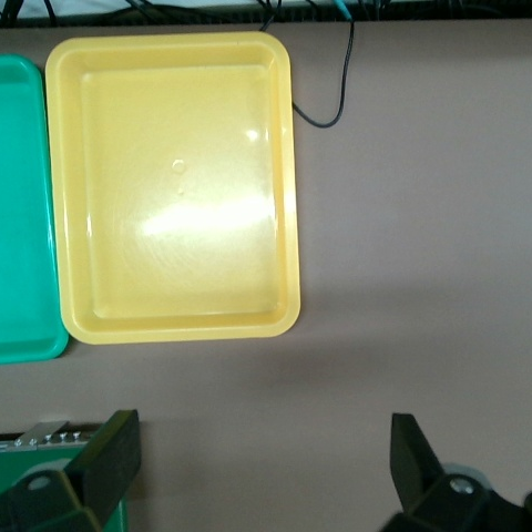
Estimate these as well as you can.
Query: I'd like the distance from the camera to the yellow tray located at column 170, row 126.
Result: 49.1 centimeters
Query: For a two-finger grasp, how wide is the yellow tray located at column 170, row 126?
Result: 26.1 centimeters
